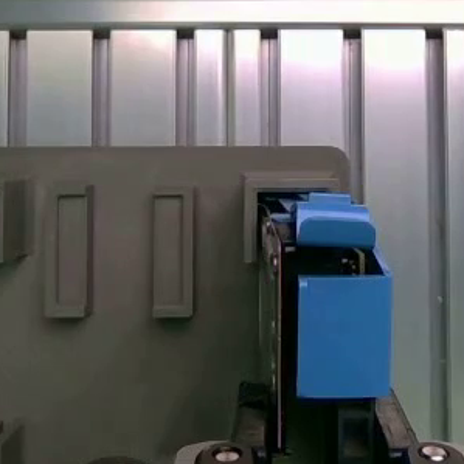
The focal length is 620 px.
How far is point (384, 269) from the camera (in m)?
0.129
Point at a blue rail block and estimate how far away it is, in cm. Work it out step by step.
Pixel: (328, 221)
Edges: (297, 218), (371, 222)
Size in pixels = √((371 - 297)² + (222 - 218)²) = 74 px
True size ≈ 1.6 cm
Depth = focal length · true size / size in pixels = 620 · 1.6 / 74 = 13.4 cm
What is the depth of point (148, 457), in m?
0.276
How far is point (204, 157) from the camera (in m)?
0.281
